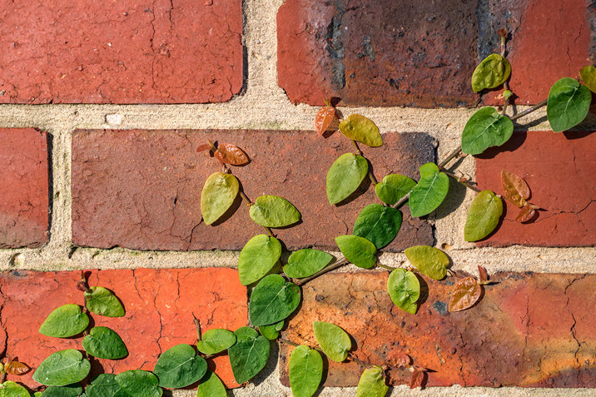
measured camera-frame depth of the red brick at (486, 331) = 14 inches
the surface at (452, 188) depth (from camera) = 14 inches
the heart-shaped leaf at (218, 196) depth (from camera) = 14 inches
